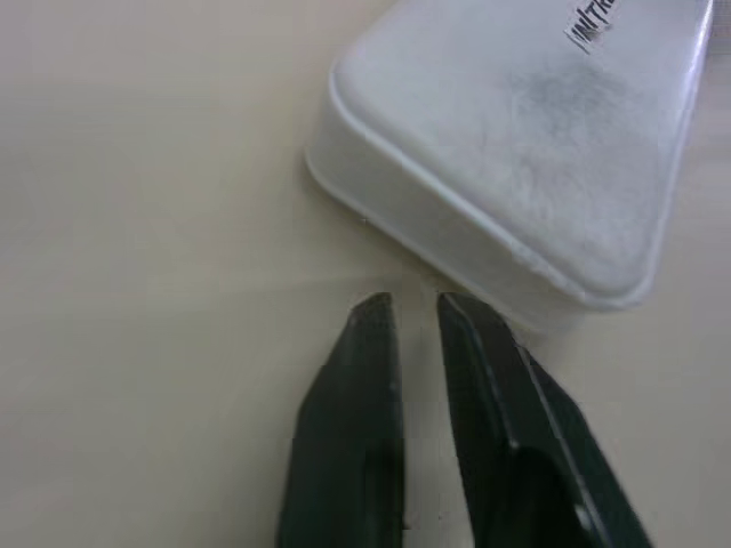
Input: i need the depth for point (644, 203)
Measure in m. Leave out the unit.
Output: 0.101
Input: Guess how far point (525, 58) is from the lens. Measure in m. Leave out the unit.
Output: 0.110
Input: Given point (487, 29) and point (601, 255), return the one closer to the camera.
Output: point (601, 255)
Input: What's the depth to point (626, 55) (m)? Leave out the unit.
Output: 0.125
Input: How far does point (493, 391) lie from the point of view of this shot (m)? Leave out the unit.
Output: 0.063
